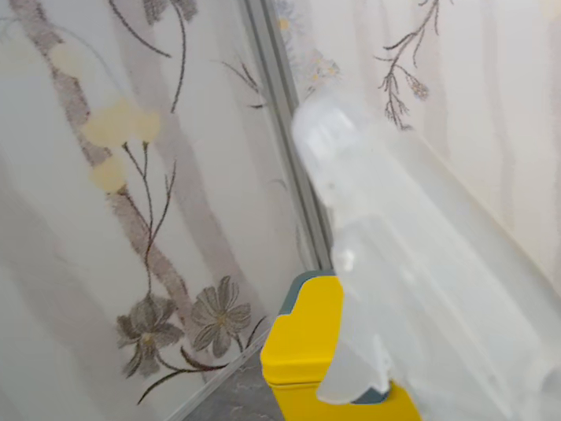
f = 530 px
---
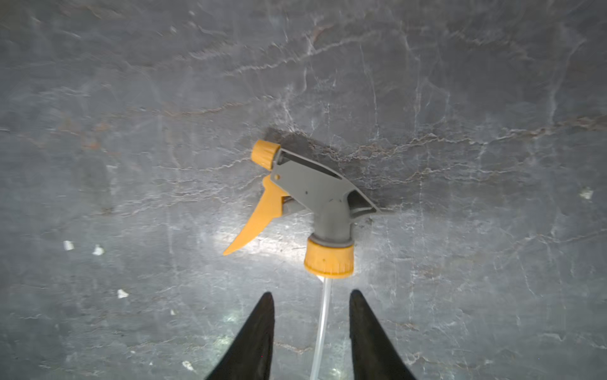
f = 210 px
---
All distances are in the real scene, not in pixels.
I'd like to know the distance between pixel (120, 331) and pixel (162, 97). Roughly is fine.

8 inches

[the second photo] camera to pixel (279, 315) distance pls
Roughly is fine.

7 inches

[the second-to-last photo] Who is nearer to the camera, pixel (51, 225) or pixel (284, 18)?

pixel (51, 225)

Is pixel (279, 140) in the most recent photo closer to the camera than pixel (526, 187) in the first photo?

yes

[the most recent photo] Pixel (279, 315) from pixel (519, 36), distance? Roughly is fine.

9 inches

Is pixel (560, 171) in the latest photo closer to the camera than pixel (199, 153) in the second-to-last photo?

yes

